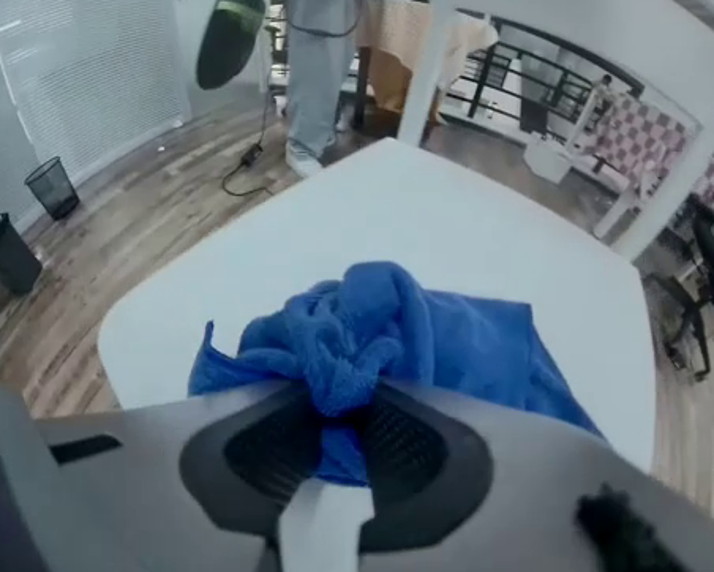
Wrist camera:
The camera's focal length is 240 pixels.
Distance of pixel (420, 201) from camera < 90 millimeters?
no
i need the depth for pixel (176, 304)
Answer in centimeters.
~13.5 centimeters
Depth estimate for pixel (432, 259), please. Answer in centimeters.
~18.0 centimeters
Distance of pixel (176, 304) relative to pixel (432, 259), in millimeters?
~187 millimeters
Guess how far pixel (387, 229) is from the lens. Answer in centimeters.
~19.3 centimeters
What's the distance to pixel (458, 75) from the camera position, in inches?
~31.2 inches
